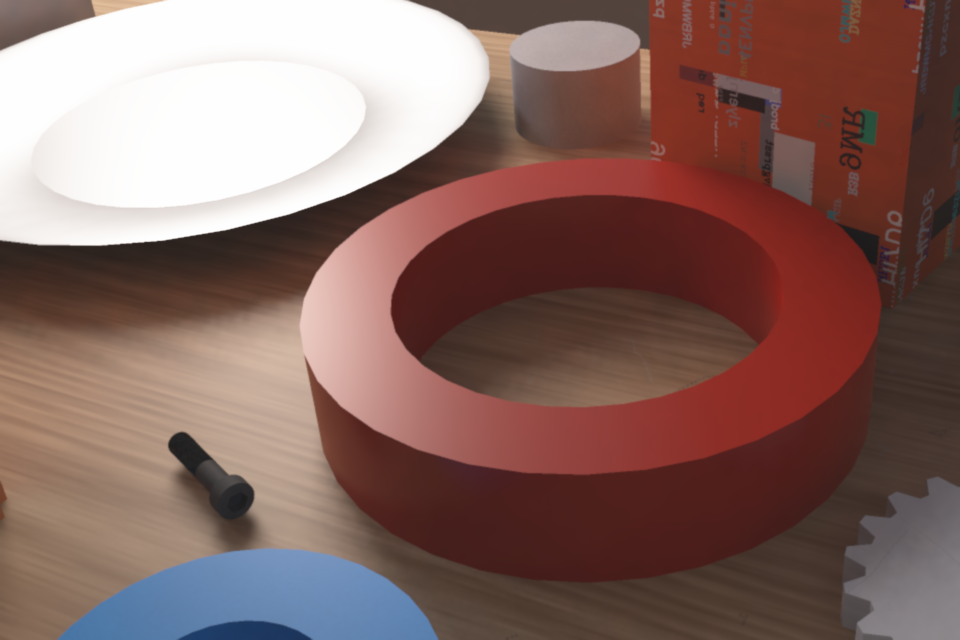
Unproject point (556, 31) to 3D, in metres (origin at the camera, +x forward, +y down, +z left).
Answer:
(0.369, -0.082, -0.022)

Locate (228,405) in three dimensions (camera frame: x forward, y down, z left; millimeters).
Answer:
(272, 18, 53)

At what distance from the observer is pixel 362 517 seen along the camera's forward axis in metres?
0.240

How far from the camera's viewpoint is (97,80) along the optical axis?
41.3 centimetres

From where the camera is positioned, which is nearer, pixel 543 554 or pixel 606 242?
pixel 543 554

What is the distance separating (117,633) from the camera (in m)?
0.194

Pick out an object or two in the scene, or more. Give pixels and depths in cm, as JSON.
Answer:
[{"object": "plate", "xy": [221, 113], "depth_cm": 38.9}, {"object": "cylinder", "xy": [576, 84], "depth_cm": 34.7}]

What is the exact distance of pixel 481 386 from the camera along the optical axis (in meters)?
0.270

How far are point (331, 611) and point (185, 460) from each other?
0.068 metres

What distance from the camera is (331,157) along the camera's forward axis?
0.354 m

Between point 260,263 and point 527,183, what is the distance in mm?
73

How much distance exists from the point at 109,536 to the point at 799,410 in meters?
0.127

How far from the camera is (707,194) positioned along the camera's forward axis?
281mm

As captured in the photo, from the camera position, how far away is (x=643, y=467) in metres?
0.208

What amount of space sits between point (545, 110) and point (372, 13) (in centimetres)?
9.7

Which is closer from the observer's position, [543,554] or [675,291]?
[543,554]

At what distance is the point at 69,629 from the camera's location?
0.642ft

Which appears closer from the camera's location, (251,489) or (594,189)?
(251,489)
